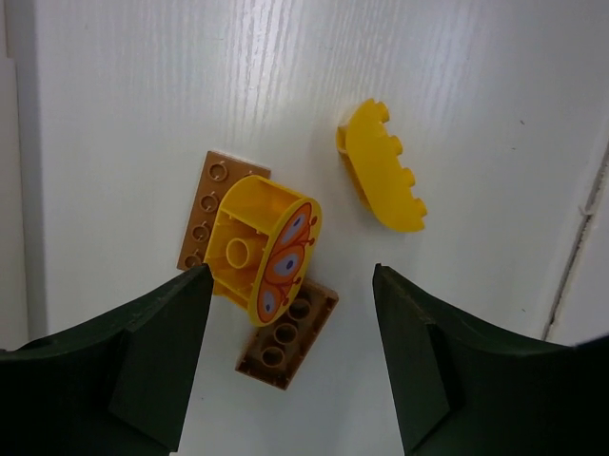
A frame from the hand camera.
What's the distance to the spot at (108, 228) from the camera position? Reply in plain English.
The range from the camera to the spot at (108, 228) is 19.3 centimetres.
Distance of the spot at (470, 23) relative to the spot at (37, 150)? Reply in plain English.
The direct distance between the spot at (37, 150) and the spot at (470, 23) works out to 22.0 centimetres.
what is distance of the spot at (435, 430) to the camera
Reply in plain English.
The range from the camera to the spot at (435, 430) is 8.3 centimetres.
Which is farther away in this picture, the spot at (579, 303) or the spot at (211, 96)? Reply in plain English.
Out of the spot at (579, 303) and the spot at (211, 96), the one further from the camera is the spot at (579, 303).
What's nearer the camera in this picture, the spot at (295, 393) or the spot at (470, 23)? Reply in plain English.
Between the spot at (470, 23) and the spot at (295, 393), the nearer to the camera turns out to be the spot at (470, 23).
